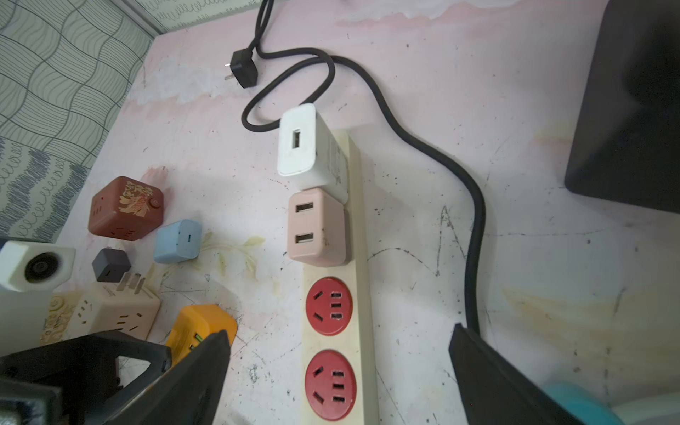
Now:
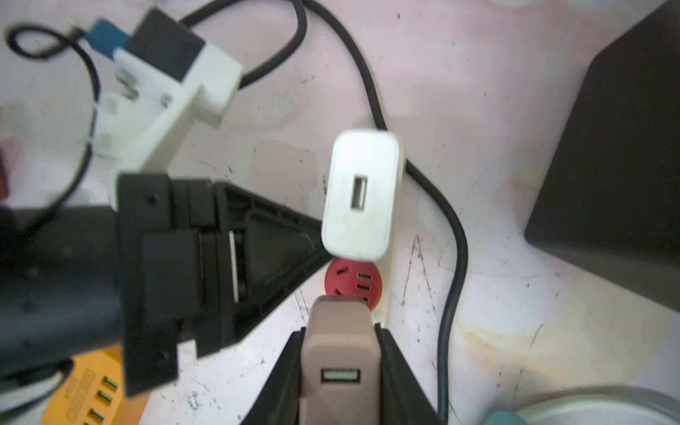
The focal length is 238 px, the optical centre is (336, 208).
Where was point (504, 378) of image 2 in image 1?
[583, 360]
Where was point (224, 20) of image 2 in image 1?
[287, 88]
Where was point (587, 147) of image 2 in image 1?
[600, 75]
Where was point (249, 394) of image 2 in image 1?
[297, 369]
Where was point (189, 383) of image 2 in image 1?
[251, 356]
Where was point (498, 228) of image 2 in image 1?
[533, 186]
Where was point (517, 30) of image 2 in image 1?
[516, 19]
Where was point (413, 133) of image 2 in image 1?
[429, 122]
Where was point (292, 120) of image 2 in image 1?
hidden
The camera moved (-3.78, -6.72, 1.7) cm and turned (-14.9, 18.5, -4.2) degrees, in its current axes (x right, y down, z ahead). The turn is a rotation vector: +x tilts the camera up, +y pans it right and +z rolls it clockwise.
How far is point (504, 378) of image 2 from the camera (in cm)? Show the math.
Match in image 1: (583, 360)
Lens distortion: small, but non-square pixels can throw off triangulation
Depth ~ 16.8 cm
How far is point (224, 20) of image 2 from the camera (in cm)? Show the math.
Match in image 1: (287, 88)
Lens distortion: small, but non-square pixels can throw off triangulation
Depth ~ 20.6 cm
